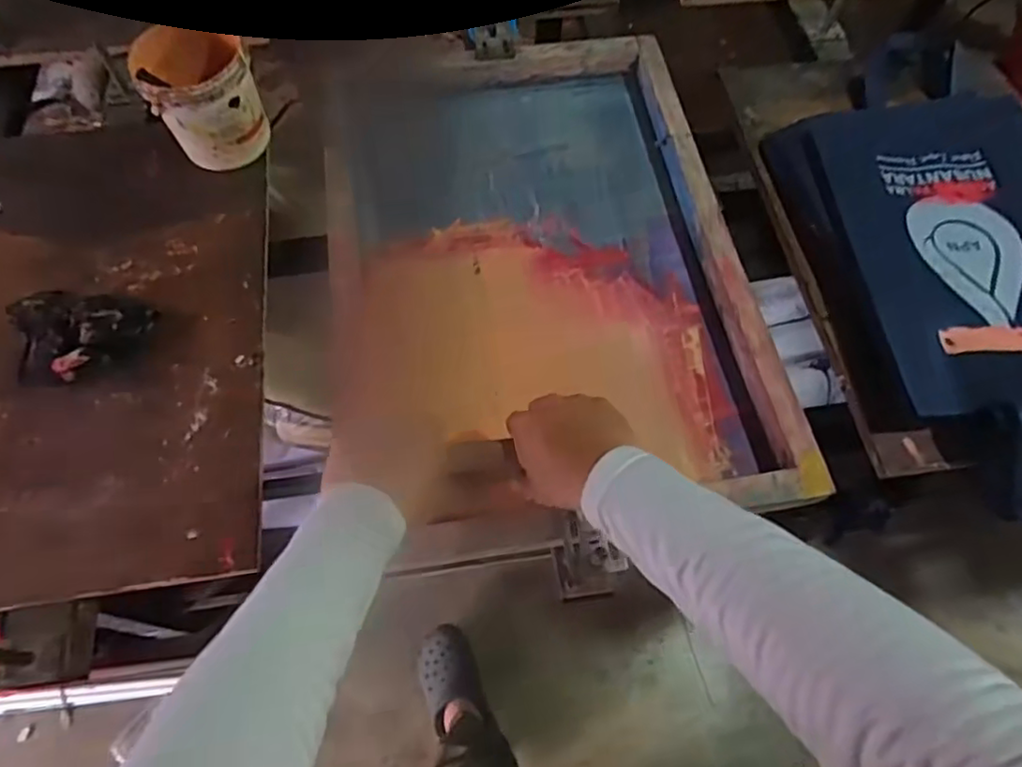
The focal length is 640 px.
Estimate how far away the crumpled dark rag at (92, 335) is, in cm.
67.4
